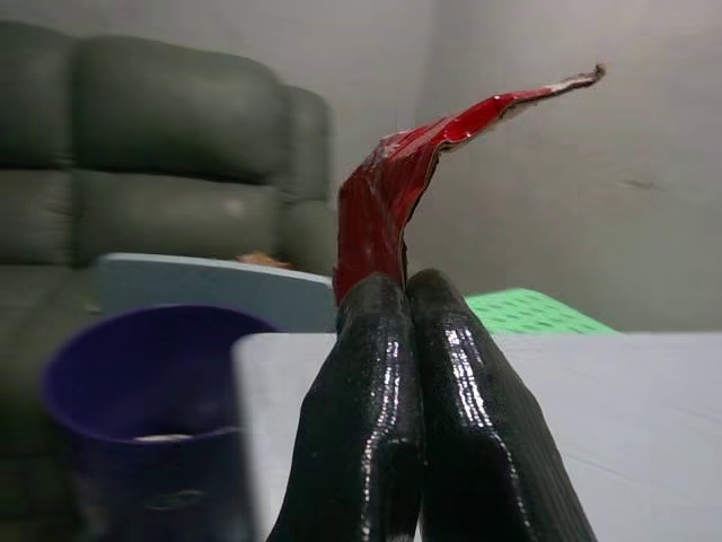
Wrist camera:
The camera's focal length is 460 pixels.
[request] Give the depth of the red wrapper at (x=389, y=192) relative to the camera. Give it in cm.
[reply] About 12.0 cm.
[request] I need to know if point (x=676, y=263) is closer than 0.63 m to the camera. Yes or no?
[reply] No.
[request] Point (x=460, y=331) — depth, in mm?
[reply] About 71 mm.
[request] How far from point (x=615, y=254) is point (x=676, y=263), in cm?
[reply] About 10.8 cm.
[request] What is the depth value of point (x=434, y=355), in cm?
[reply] About 6.8 cm.
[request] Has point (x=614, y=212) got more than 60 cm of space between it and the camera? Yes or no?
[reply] Yes.
